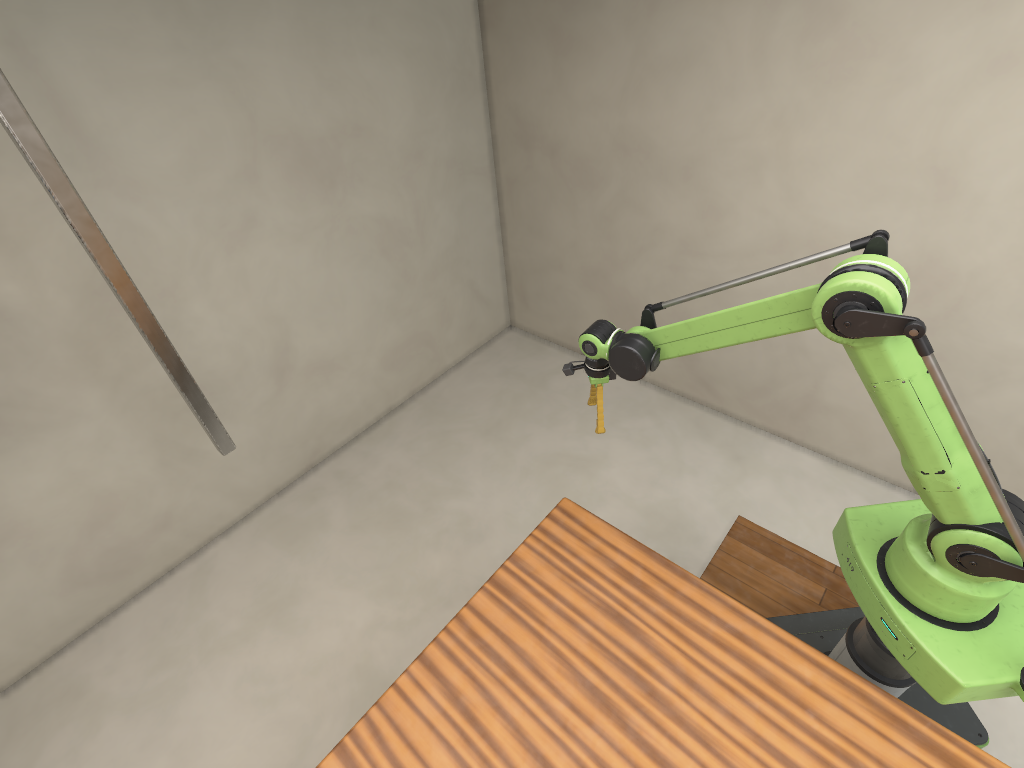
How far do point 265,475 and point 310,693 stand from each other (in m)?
0.987

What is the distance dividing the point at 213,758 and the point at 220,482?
100.7 centimetres

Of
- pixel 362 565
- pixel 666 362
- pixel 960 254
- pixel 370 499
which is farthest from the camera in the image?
pixel 666 362

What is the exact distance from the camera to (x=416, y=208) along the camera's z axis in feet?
8.132

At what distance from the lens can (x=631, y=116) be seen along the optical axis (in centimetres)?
212.6

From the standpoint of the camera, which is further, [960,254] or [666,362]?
[666,362]

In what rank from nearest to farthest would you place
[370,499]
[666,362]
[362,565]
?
[362,565] → [370,499] → [666,362]

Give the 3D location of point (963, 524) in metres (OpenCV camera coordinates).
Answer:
(0.774, 0.241, 0.892)

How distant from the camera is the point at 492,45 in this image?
2375mm

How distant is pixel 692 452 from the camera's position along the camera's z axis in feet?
8.108

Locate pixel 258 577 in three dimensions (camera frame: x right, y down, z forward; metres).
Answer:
(-1.050, 0.802, 2.156)

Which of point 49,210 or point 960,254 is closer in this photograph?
point 49,210

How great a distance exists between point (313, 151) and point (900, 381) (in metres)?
2.022

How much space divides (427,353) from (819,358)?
1.906 m

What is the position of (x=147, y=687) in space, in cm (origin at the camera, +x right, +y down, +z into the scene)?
(-130.1, 108.3, 185.8)

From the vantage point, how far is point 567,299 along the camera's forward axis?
115.76 inches

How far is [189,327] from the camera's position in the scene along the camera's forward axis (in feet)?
6.239

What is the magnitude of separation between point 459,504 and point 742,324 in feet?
5.406

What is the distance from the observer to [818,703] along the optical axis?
3.318ft

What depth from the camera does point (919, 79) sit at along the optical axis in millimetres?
1506

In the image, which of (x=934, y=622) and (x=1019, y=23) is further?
(x=1019, y=23)

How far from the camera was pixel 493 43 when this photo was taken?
7.763 feet

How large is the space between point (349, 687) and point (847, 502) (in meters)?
2.090
